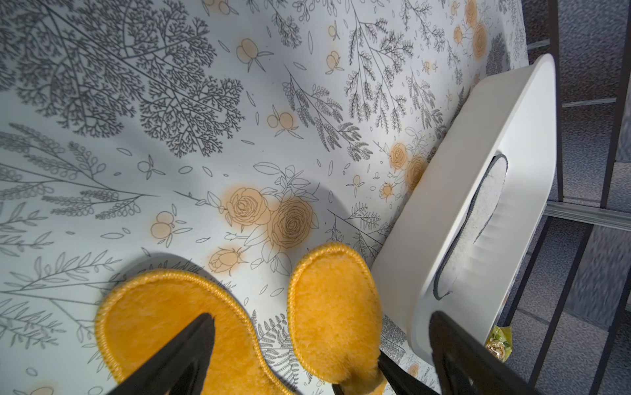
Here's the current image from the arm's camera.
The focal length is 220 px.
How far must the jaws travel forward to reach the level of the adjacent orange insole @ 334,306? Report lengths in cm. It's 5 cm.
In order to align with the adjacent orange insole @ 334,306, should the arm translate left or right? Right.
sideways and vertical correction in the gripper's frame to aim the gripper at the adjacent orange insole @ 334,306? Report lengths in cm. Shift 1 cm to the right and 6 cm down.
